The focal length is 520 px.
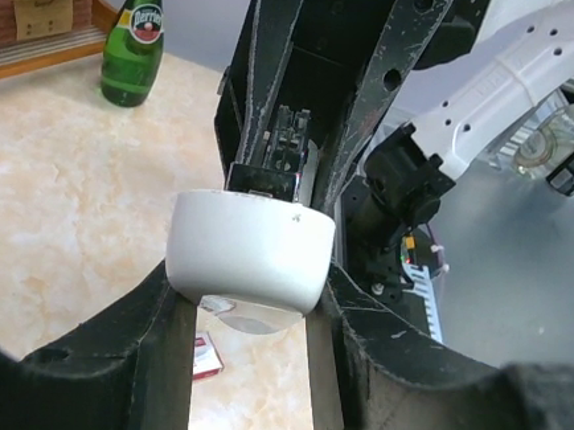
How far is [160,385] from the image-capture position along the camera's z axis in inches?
3.38

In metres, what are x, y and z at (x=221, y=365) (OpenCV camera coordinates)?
(-0.059, 0.135, 0.466)

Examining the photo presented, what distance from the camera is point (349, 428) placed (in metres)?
0.074

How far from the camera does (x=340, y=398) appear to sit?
8.0cm

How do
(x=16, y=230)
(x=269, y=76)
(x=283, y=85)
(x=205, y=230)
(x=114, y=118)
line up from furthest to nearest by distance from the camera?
(x=114, y=118) > (x=16, y=230) > (x=283, y=85) > (x=269, y=76) > (x=205, y=230)

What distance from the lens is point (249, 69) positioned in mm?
213

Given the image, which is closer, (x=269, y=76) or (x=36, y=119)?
(x=269, y=76)

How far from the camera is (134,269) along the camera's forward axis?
1.631 feet

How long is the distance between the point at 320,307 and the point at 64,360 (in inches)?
2.09

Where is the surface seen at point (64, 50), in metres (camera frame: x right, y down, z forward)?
(-0.270, -0.199, 0.598)

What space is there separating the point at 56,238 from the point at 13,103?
19.6 centimetres

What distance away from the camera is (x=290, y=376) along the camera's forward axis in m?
0.494

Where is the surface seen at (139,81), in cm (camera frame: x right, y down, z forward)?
(-18.0, -16.3, 61.2)

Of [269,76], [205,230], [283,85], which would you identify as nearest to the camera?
[205,230]

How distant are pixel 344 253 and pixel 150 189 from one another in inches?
9.27

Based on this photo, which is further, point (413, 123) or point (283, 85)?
point (413, 123)

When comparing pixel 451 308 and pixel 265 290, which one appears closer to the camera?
pixel 265 290

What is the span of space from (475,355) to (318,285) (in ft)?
1.810

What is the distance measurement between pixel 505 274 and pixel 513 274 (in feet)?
0.049

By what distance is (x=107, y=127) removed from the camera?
601 millimetres

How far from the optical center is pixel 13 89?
58.0 cm

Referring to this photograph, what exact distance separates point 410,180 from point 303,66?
0.316 m

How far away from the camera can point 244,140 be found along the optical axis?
208mm
